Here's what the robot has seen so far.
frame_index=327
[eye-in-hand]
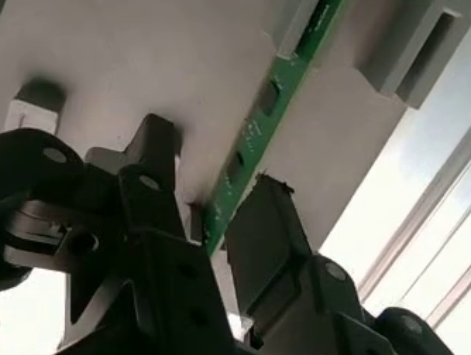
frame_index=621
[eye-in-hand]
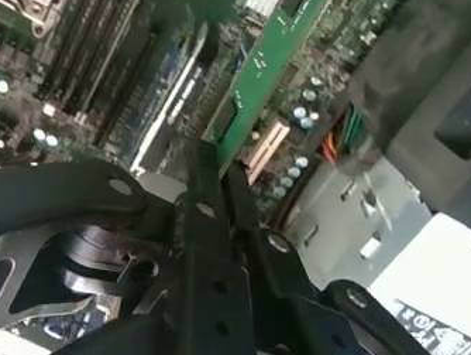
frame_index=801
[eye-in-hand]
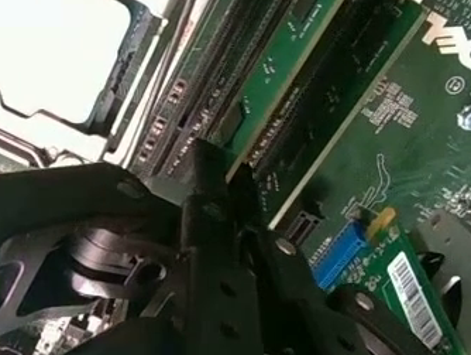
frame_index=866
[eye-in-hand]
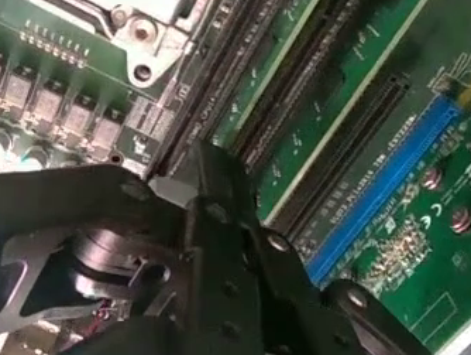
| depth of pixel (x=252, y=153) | 18.6 centimetres |
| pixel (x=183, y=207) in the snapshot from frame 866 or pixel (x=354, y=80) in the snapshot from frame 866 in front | pixel (x=183, y=207) in the snapshot from frame 866 |
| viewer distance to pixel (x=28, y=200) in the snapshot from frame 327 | 10.1 centimetres |
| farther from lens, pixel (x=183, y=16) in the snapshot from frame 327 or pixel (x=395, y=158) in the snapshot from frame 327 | pixel (x=395, y=158) in the snapshot from frame 327 |
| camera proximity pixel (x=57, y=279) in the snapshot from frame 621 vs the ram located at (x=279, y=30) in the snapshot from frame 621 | pixel (x=57, y=279) in the snapshot from frame 621 |
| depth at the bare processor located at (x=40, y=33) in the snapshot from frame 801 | 15.3 centimetres |
